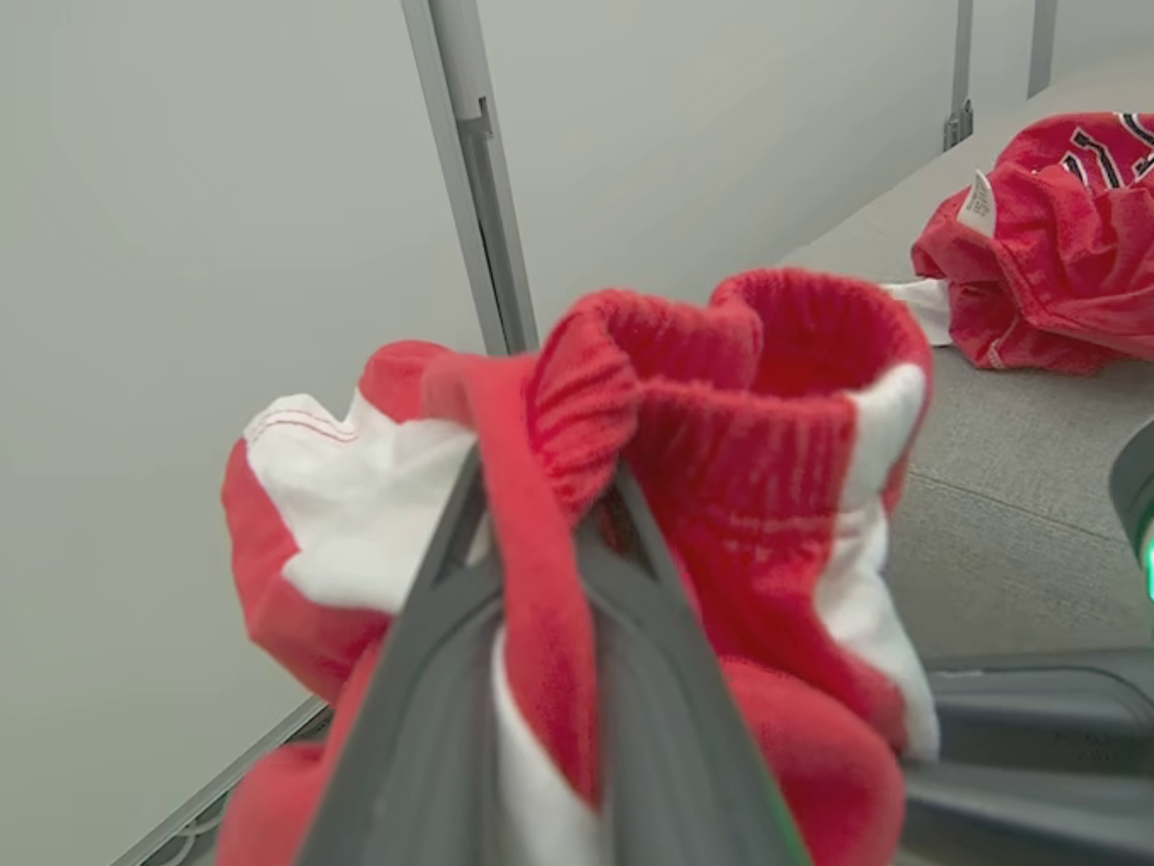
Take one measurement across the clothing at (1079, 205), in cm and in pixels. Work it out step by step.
Real span ~ 14.9 cm
Edges: (1074, 114), (1090, 373)
Span in the image = sqrt((1090 - 1074)**2 + (373 - 114)**2) = 259 px
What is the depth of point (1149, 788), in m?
0.10
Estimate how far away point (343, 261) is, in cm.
66.2
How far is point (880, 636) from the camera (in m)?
0.10
